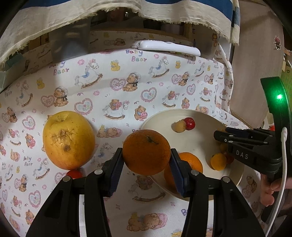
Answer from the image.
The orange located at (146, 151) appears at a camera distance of 96mm.
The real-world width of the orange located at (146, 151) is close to 46mm.
